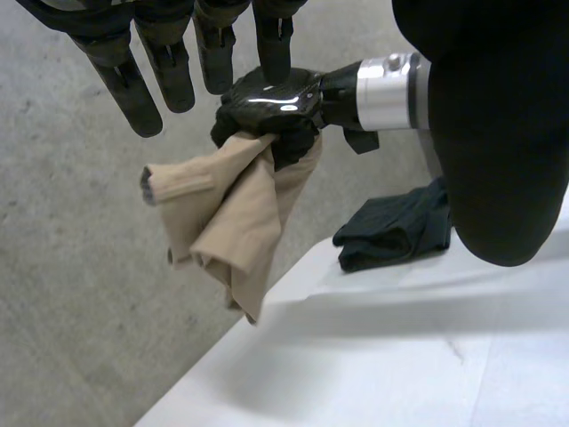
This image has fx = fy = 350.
**Say how much deeper the spot at (318,210) sits than the spot at (51,228).**
18 inches.

**Report the depth value at the spot at (332,386).**
16 inches.

**Depth ordering question: the spot at (542,339) in front of the spot at (81,144) relative to the camera? (yes/no)**
Yes.

**is the spot at (60,72) further away than 50 inches from cam
(yes/no)**
No.

